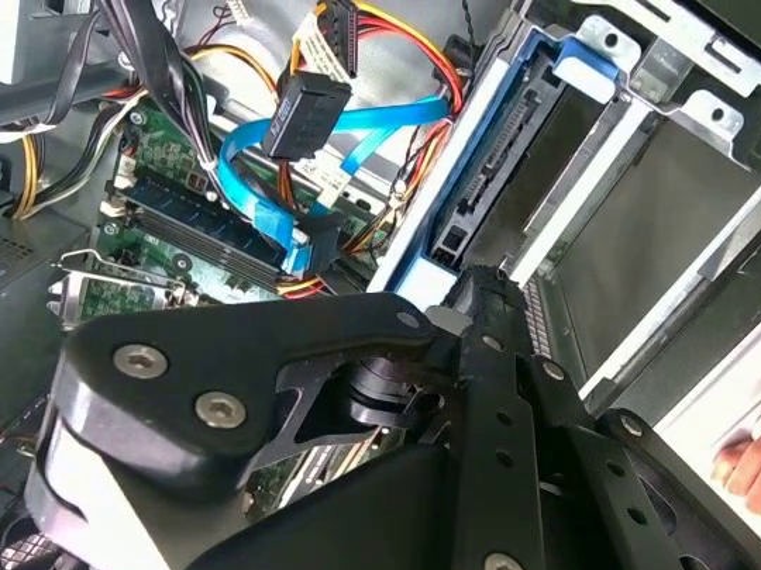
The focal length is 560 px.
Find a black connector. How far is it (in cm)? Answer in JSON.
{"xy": [314, 99], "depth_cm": 13.2}
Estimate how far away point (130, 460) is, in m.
0.065
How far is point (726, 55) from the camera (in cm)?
13.4
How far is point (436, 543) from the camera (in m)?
0.069
